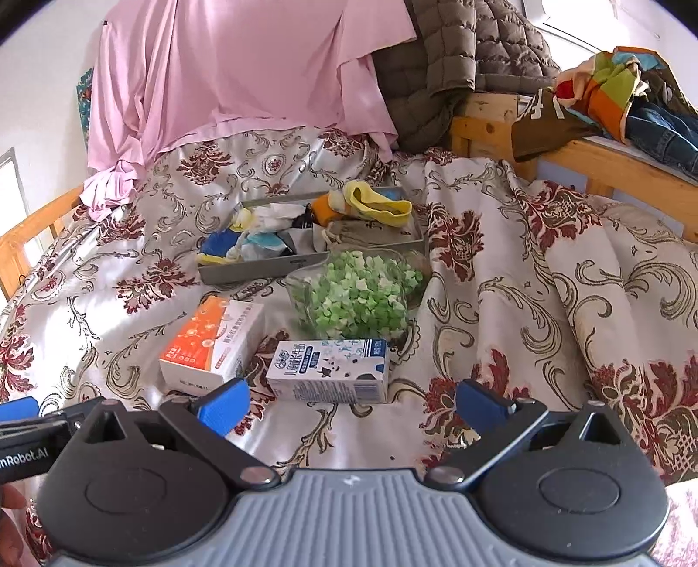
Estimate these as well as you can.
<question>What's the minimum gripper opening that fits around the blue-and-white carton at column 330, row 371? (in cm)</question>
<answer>Just about 6.2 cm.</answer>
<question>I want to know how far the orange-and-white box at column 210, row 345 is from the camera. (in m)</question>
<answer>Approximately 0.307 m.</answer>
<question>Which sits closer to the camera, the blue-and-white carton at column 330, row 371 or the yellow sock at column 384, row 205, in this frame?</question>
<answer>Closer: the blue-and-white carton</answer>
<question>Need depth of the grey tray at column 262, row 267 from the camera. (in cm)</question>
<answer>Approximately 46.2 cm.</answer>
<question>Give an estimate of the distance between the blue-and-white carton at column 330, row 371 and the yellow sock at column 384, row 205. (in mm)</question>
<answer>Just about 251 mm.</answer>
